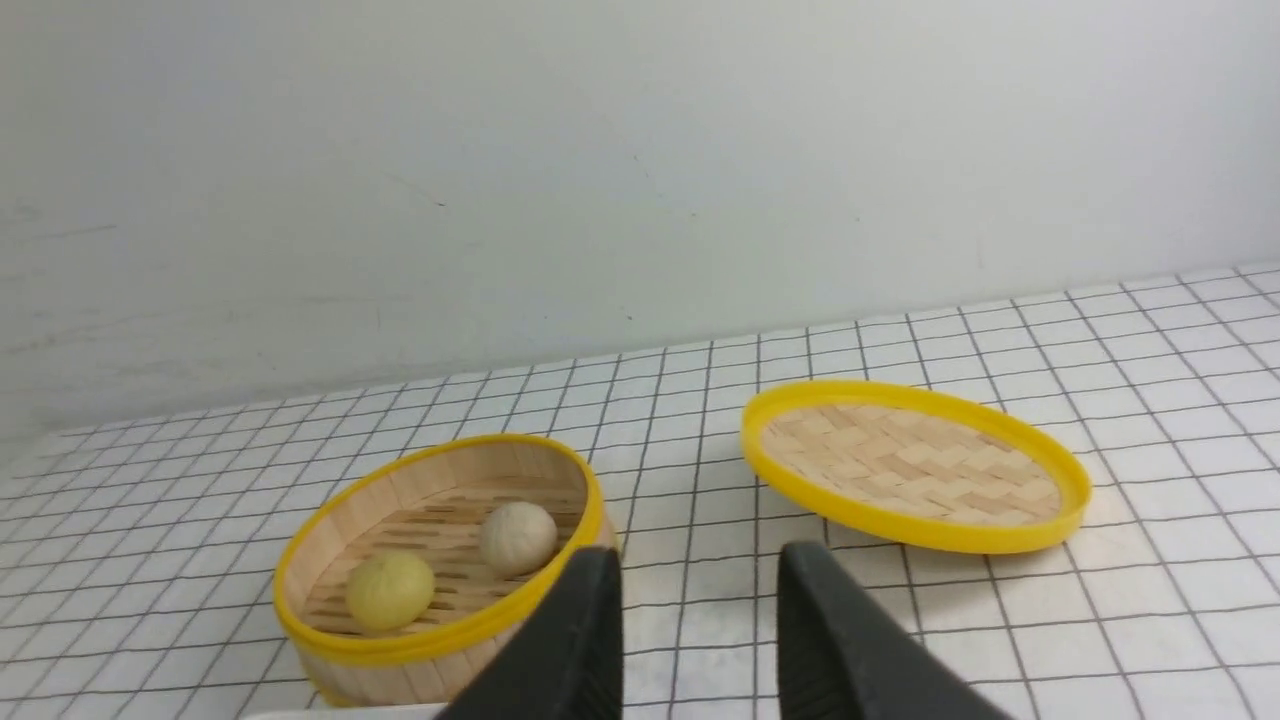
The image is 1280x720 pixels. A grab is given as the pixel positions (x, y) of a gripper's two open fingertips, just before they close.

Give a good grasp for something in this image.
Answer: [[328, 618], [458, 581]]

